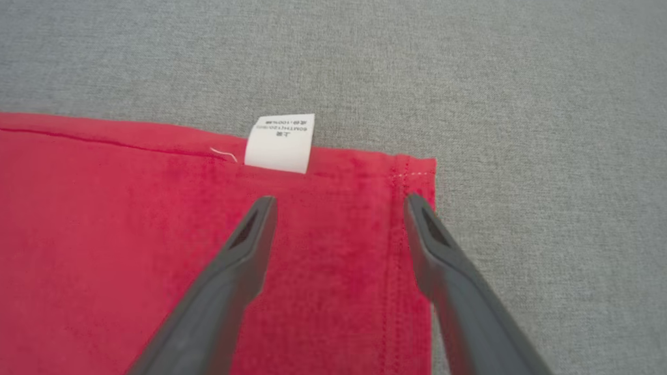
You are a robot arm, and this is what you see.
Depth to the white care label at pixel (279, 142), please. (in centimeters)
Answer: approx. 14.2 cm
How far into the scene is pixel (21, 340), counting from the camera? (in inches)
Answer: approx. 4.5 in
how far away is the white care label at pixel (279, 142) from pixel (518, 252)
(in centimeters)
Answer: approx. 11.8 cm
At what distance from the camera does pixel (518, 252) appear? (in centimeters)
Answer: approx. 13.8 cm
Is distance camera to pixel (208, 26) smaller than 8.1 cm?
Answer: no
